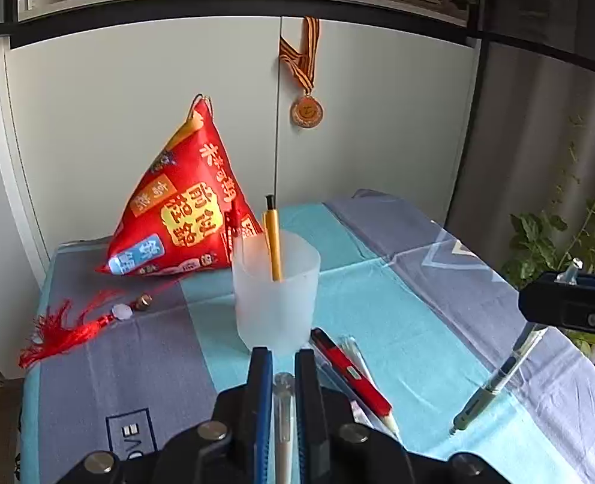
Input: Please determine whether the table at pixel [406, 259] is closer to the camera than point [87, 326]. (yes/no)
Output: no
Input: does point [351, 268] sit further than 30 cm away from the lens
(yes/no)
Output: yes
